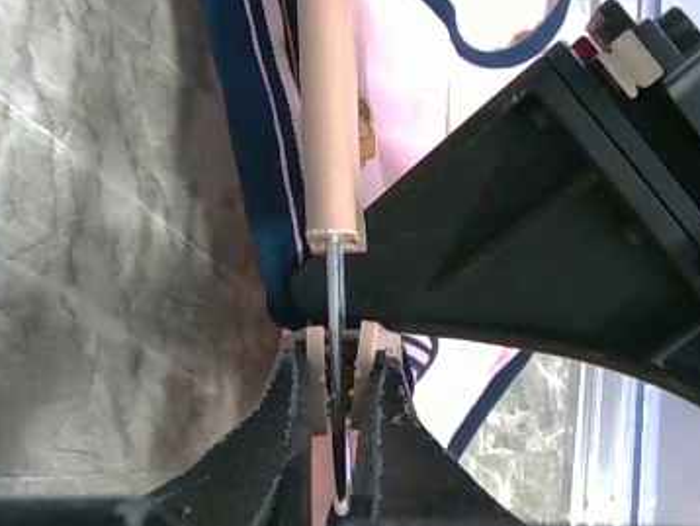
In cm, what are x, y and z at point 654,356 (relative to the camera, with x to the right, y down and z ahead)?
(6.2, 1.9, 15.4)

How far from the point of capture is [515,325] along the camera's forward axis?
0.548 ft

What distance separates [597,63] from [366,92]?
10.8cm

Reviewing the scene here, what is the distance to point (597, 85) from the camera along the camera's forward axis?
0.462ft

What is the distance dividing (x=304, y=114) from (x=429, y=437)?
0.233 ft

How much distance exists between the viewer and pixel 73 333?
17.5 cm

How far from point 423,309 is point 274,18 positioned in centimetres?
9.1

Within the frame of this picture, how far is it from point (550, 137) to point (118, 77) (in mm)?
102

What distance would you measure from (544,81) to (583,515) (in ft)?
0.879

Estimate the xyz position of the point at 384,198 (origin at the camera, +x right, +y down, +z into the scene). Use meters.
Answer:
(0.008, -0.014, 0.170)

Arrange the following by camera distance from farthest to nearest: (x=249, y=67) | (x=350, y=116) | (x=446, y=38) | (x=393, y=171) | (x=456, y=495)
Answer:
(x=446, y=38) > (x=393, y=171) > (x=249, y=67) > (x=350, y=116) > (x=456, y=495)

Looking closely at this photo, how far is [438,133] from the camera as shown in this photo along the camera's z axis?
266 mm

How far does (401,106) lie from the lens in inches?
9.95

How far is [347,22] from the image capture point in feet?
0.473

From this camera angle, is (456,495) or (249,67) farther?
(249,67)

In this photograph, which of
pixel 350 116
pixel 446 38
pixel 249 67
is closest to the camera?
pixel 350 116

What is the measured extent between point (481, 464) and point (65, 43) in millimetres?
207

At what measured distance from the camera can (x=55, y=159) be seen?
0.570 feet

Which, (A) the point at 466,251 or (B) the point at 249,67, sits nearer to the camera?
(A) the point at 466,251

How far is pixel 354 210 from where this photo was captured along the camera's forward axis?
14.4 centimetres

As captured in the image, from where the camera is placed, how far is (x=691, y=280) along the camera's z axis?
143mm

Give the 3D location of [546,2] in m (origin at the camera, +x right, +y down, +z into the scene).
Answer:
(0.085, -0.112, 0.328)

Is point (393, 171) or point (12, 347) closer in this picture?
point (12, 347)
